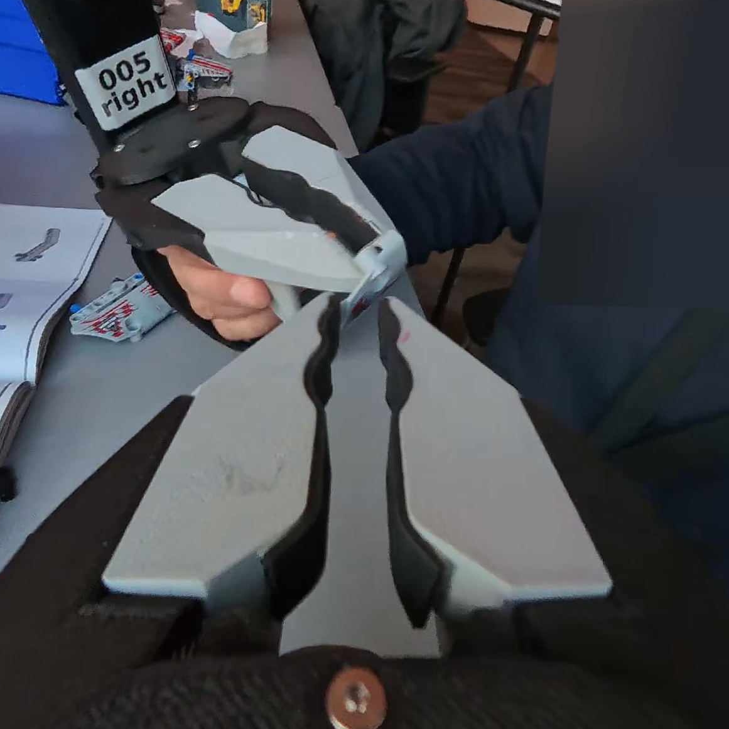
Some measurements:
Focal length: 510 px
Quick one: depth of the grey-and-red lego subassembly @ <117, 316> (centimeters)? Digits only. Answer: 29
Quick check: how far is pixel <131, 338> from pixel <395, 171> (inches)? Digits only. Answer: 9
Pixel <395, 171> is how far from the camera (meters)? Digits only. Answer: 0.37
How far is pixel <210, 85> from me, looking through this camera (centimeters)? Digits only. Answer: 50
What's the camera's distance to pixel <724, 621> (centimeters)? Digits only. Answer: 6
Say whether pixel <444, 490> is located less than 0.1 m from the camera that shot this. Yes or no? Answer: yes
